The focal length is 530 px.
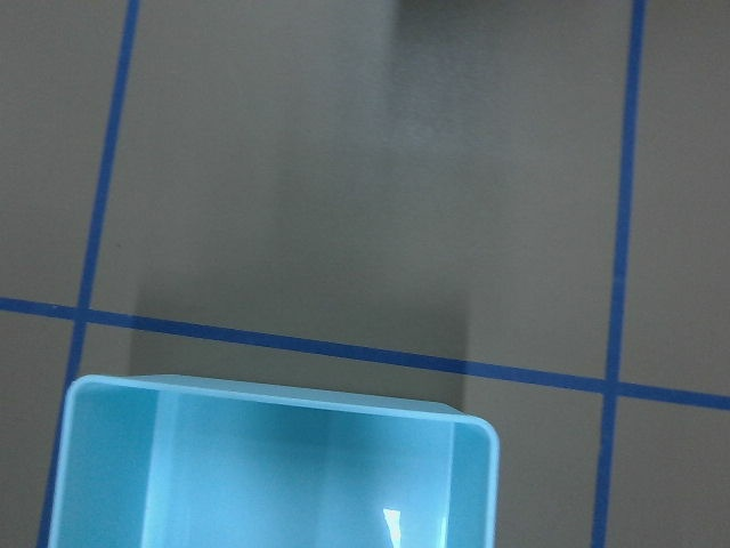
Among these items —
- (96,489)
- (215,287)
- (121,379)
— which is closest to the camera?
(121,379)

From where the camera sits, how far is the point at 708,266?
0.398 metres

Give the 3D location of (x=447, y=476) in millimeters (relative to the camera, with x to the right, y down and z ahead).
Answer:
(61, 151, 388)

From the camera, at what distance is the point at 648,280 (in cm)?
39.9

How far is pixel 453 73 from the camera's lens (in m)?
0.420

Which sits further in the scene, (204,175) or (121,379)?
(204,175)

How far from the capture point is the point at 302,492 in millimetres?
393

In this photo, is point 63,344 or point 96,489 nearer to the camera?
point 96,489

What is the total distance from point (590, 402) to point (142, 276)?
1.173ft

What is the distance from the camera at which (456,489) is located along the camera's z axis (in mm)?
364

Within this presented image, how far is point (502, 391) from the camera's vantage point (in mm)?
397

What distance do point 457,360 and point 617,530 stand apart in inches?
6.62

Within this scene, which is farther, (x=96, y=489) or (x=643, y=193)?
(x=643, y=193)

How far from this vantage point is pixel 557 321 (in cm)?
39.9

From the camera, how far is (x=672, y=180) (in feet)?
1.329

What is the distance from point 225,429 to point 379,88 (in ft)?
0.960

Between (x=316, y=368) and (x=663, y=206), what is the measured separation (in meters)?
0.294

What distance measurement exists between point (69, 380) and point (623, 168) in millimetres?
462

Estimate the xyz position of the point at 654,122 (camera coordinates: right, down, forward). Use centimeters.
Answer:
(22.5, -11.7, 41.0)

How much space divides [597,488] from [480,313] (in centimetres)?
15.3

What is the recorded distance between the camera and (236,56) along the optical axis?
0.429 meters

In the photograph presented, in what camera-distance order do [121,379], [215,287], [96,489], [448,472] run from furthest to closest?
1. [215,287]
2. [448,472]
3. [96,489]
4. [121,379]

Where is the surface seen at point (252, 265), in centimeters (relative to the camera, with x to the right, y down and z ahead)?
(-8.8, -0.5, 41.3)
